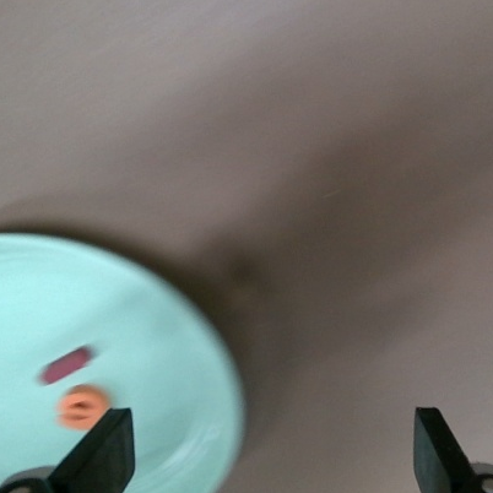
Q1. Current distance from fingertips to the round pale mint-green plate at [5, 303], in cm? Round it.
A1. The round pale mint-green plate at [5, 303] is 15 cm away.

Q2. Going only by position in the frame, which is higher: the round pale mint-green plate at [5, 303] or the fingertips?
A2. The round pale mint-green plate at [5, 303] is higher in the frame.

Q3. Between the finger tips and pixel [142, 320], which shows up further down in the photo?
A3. The finger tips are further down in the photo.

